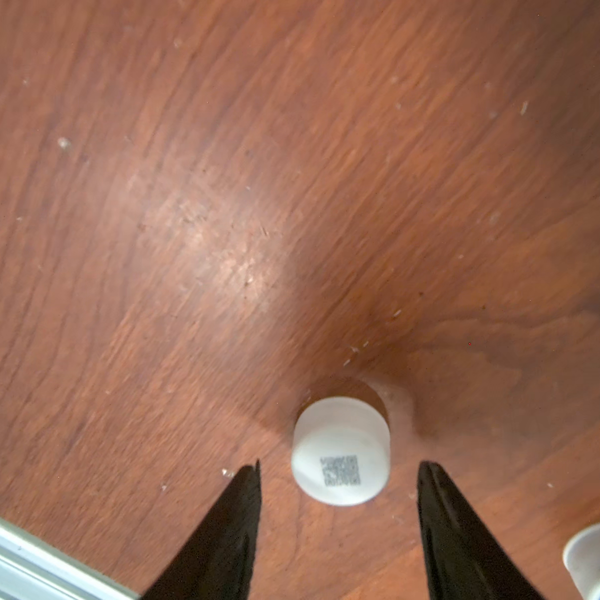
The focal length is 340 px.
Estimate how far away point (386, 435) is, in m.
0.096
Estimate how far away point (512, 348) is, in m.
0.093
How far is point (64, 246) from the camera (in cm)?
8.8
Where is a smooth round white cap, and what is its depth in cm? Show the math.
Location: (339, 450)
Edge pixels: (291, 451), (390, 451)
Apparent size = 390 - 291 = 99 px
True size ~ 2.7 cm
Distance from the camera = focal length * true size / apparent size = 340 * 2.7 / 99 = 9.3 cm
